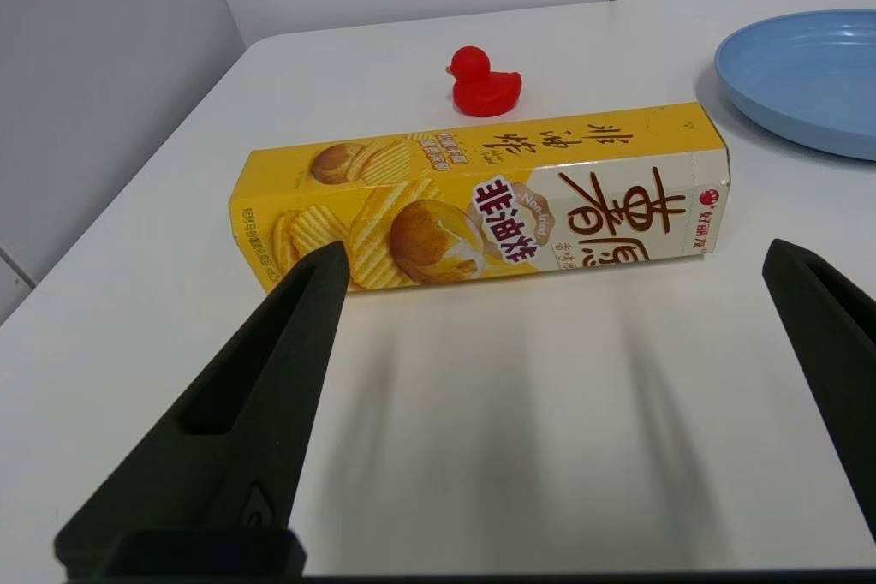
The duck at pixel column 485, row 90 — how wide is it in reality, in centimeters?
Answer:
roughly 3.5 centimeters
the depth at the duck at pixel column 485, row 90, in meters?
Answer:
roughly 0.383 meters
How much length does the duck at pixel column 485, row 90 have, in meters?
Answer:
roughly 0.051 meters
